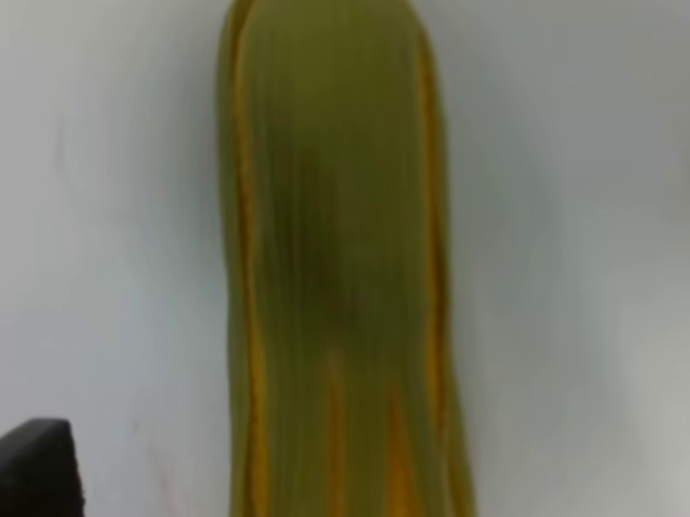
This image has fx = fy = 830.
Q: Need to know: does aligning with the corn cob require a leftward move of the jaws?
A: yes
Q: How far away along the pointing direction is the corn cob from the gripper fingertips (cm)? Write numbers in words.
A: six centimetres
